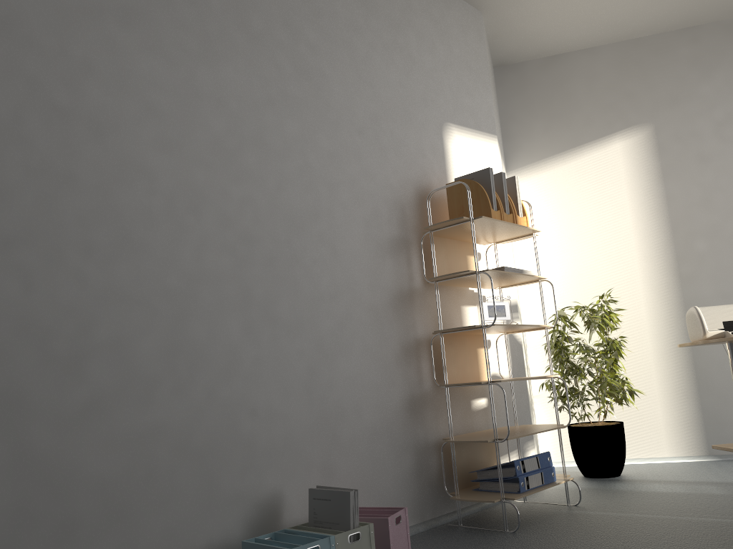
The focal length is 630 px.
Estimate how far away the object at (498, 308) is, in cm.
312.3
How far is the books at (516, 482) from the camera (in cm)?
299.2
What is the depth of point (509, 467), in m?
2.96
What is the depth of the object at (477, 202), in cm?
319.0
